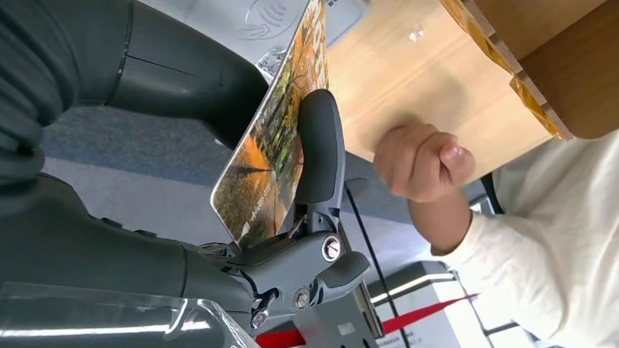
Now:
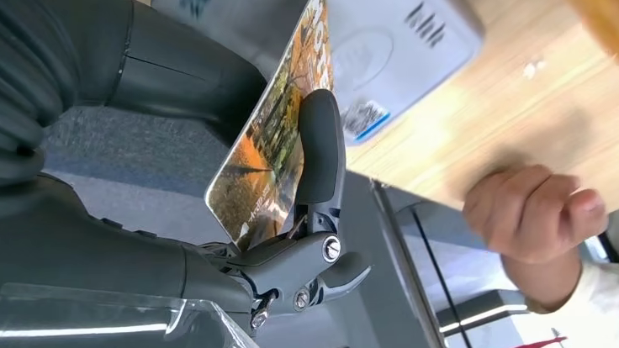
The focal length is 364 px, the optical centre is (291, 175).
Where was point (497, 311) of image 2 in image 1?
[420, 280]
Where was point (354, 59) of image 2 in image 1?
[271, 11]
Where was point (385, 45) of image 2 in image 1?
[295, 2]
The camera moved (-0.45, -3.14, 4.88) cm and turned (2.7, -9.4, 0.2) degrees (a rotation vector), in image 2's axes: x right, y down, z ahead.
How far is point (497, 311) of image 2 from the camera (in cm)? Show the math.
In image 1: (420, 280)
Lens distortion: small
Corrected for the turn = (420, 280) rotated by (-2.7, 9.4, -0.2) degrees = (495, 307)
Parallax in y = 307 − 311 = -4 px, too small to triangulate
Depth by eye ≈ 433.5 cm
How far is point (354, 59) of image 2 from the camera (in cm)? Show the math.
In image 1: (271, 11)
Lens distortion: small
Corrected for the turn = (271, 11) rotated by (-2.7, 9.4, -0.2) degrees = (330, 31)
Parallax in y = 31 − 59 = -28 px
Pixels from centre = 31 − 175 = -144 px
Depth = (focal length × move down − pixels from centre × move ahead) ÷ parallax = (364 × (-3.14) − (-144) × 4.88) ÷ (-28) = (-1142.96 − (-702.72)) ÷ (-28) = -440.24 ÷ (-28) = 15.7 cm
